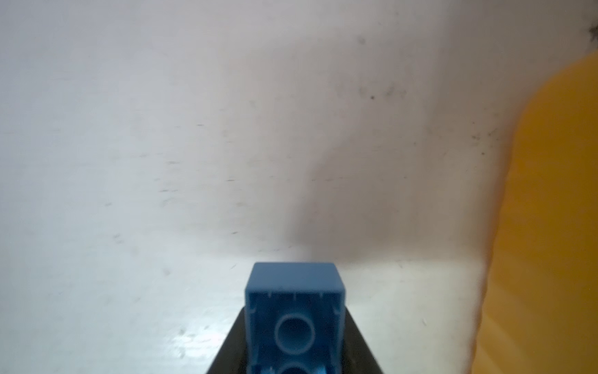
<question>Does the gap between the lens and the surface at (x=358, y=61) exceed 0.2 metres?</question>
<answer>No</answer>
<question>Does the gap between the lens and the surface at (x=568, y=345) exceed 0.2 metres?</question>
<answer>No</answer>
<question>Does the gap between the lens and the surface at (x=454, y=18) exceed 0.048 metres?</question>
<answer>Yes</answer>
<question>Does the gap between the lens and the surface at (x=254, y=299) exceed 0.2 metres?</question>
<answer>No</answer>
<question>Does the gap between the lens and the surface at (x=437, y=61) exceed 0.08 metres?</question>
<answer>Yes</answer>
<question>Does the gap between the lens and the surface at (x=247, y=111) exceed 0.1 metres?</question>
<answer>Yes</answer>
